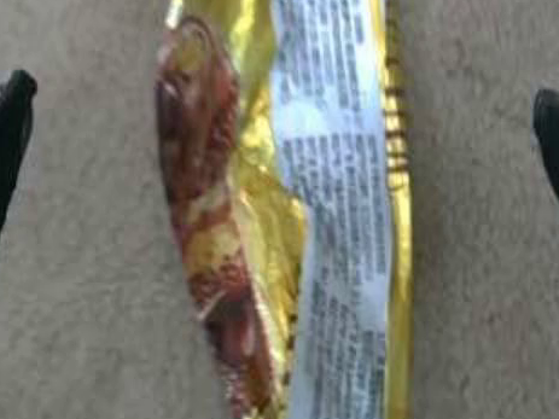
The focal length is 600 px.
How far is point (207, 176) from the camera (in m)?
0.166
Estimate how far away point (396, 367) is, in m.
0.149
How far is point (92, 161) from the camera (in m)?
0.189
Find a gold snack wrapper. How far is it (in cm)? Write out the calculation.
Pixel: (301, 216)
Edges: (157, 144), (406, 125)
Size in the image = √((406 - 157)² + (144 - 125)²) = 250 px
Real size ≈ 7.1 cm
Distance = focal length · real size / size in the image = 600 · 7.1 / 250 = 17.0 cm
